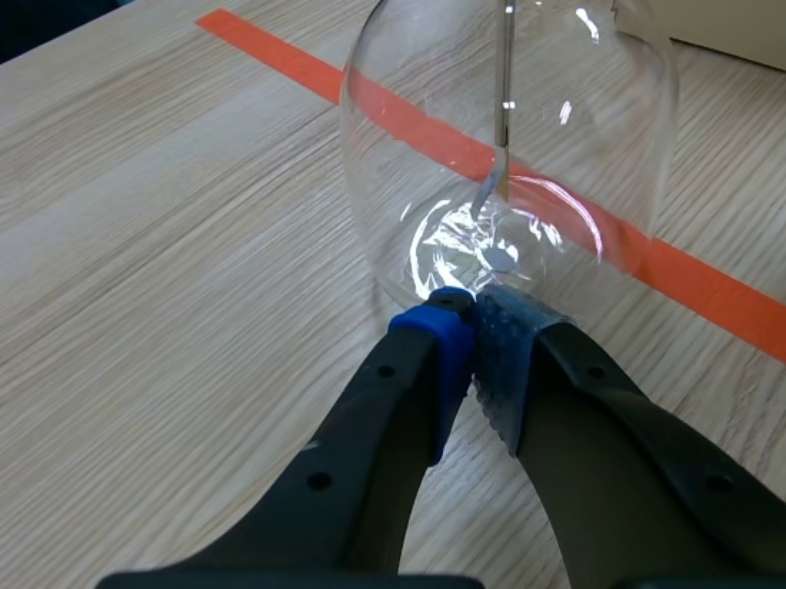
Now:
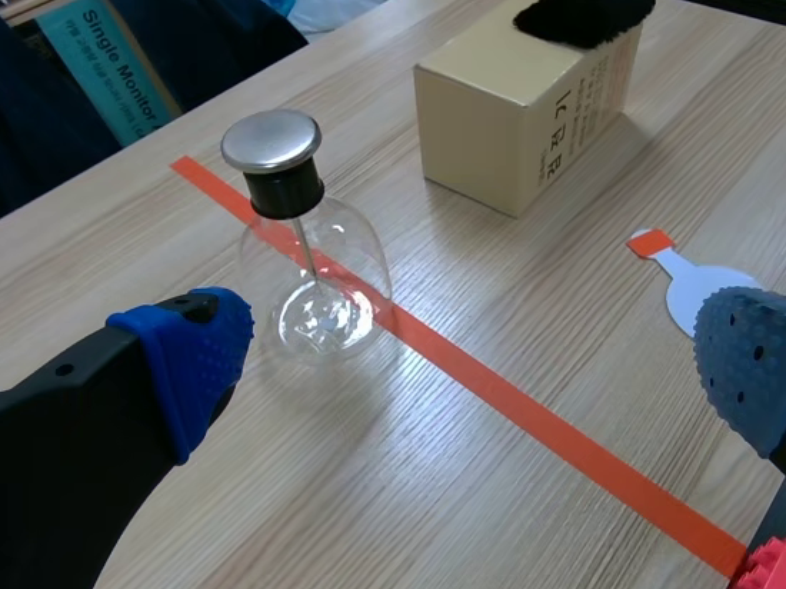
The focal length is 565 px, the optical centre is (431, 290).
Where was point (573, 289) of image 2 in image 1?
out of view
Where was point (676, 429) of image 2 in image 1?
out of view
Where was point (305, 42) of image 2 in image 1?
out of view
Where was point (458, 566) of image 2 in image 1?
out of view
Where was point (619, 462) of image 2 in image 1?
out of view
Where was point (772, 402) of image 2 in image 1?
on the gripper
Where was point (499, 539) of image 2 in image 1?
out of view
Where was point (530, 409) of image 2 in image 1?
out of view
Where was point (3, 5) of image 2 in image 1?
out of view
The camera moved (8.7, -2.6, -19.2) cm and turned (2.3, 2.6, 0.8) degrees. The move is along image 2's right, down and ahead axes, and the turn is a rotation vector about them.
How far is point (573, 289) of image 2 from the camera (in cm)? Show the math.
In image 1: out of view, so can't triangulate
Depth by eye ≈ 39.4 cm
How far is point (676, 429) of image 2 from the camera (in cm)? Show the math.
In image 1: out of view, so can't triangulate
Depth by eye ≈ 32.5 cm
